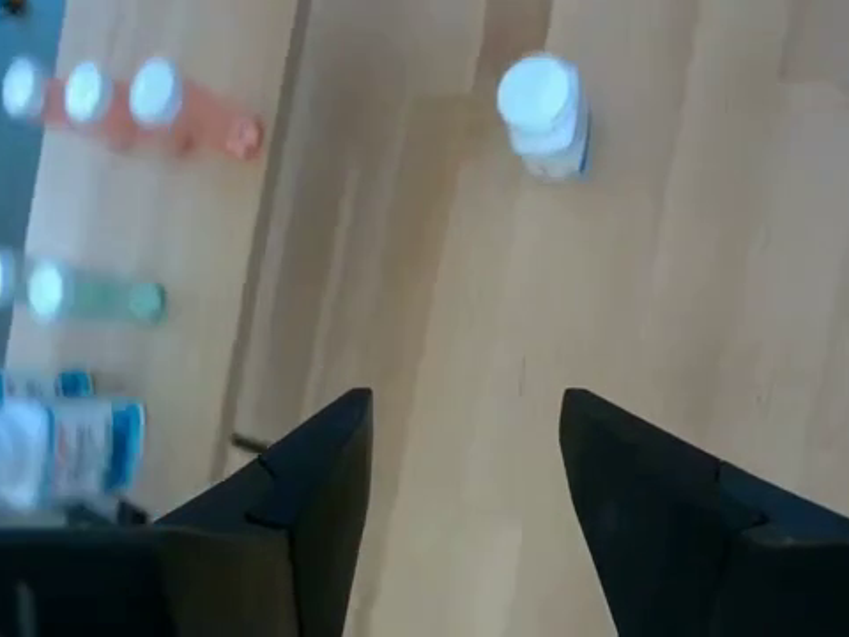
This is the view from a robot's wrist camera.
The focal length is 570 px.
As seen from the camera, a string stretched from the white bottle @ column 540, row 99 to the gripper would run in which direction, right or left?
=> left
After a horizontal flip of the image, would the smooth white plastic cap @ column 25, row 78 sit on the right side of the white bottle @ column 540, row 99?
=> yes
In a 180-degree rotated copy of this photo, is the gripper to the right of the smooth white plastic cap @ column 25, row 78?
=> no
